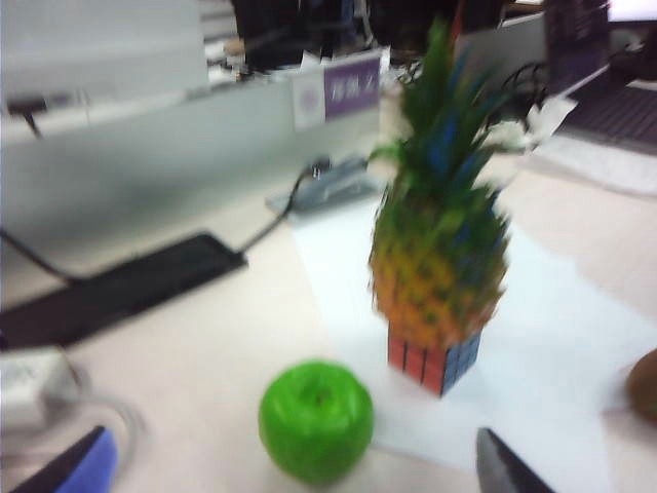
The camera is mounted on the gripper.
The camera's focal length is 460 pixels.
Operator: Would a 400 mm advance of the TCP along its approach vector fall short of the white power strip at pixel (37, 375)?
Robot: no
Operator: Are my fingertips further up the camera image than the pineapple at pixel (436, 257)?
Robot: No.
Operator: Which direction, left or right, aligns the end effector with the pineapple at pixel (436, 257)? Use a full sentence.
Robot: The lateral correction needed for the pineapple is to the right.
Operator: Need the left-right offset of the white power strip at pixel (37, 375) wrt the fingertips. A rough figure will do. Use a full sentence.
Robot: The lateral move that lines the hand up with the white power strip at pixel (37, 375) is 225 mm to the left.
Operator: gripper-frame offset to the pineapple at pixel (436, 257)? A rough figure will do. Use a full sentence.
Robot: Using the gripper's own axes, the move from the fingertips to the pineapple at pixel (436, 257) is 71 mm to the right, 71 mm down and 195 mm forward.
